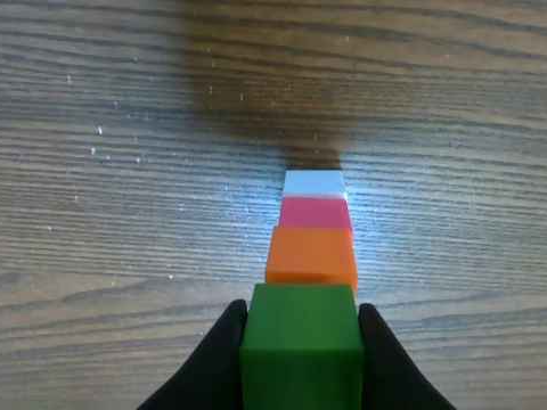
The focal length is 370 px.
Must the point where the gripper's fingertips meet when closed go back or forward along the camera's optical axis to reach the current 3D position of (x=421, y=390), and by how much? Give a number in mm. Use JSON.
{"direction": "back", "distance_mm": 37}

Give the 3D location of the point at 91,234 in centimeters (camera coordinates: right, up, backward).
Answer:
(-9.1, -1.5, -19.5)

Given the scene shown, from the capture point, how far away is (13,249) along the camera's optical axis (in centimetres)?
20.3

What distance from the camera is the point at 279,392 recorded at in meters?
0.08

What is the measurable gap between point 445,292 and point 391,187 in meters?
0.07

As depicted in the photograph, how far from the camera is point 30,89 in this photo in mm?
167

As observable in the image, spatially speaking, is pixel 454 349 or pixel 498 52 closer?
pixel 498 52

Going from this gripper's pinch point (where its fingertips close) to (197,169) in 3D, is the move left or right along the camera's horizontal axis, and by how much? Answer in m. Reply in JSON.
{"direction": "left", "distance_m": 0.042}

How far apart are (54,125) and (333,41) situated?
0.13 meters

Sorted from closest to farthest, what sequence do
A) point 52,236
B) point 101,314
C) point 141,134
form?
point 141,134 < point 52,236 < point 101,314

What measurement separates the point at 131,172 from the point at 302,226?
0.10 m

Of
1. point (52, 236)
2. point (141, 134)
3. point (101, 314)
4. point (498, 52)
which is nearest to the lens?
point (498, 52)

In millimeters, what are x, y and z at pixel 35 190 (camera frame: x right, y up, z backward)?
(-114, 7, -187)

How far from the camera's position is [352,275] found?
10.2cm

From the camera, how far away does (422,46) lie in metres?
0.15

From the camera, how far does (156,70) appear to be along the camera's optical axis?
0.16 m

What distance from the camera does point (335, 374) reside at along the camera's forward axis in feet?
0.25

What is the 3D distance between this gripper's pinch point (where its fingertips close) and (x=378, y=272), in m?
0.10

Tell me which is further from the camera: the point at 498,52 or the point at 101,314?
the point at 101,314

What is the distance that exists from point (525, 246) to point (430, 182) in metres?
0.06

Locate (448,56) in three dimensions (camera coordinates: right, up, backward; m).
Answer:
(0.071, 0.060, -0.146)

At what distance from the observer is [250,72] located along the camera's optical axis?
156 mm

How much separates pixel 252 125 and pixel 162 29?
0.05 meters

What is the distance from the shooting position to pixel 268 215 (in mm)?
183

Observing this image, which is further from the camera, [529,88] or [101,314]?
[101,314]

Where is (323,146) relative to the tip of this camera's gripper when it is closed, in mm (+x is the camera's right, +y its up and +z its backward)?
(15, 58, -67)

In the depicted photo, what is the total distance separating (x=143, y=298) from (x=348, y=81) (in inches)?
6.15
